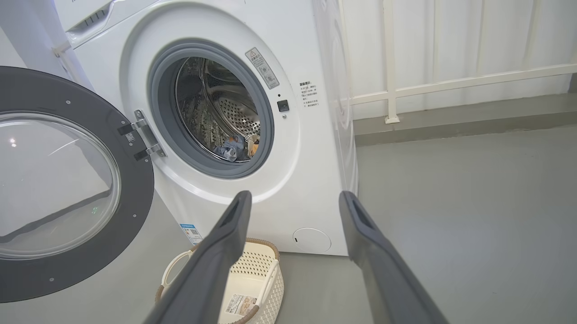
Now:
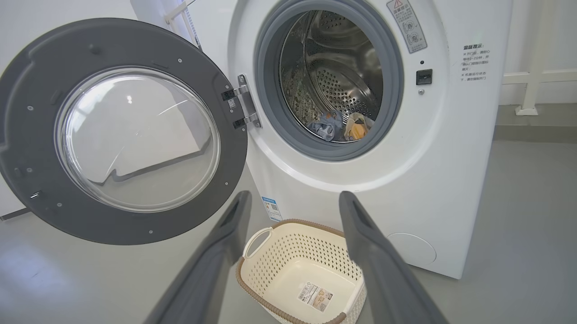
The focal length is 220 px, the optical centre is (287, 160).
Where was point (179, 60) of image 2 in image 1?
[67, 102]
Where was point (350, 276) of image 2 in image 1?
[267, 278]
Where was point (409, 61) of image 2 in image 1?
[270, 95]
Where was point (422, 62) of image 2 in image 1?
[279, 95]
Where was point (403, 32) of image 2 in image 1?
[261, 74]
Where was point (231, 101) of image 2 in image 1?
[129, 135]
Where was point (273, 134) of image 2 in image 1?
[179, 161]
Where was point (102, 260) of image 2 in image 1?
out of view
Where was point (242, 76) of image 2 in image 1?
[139, 111]
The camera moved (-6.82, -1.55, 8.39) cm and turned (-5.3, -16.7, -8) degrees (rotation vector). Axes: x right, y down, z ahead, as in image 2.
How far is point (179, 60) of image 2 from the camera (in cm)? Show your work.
Same point in image 1: (67, 102)
Lens distortion: too large to triangulate
Depth by eye ≈ 42.5 cm
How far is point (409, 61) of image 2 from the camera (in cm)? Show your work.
Same point in image 1: (270, 95)
Lens distortion: small
Without the rotation = (270, 95) rotated by (5.3, 16.7, 8) degrees = (347, 73)
Disparity in x = 347 - 409 = -62 px
Pixels from centre = 347 - 287 = 60 px
Depth = (focal length * move right - pixels from centre * move ahead) / disparity = (220 * (-6.82) - 60 * 8.39) / (-62) = (-1500.4 - 503.4) / (-62) = -2003.8 / (-62) = 32.3 cm
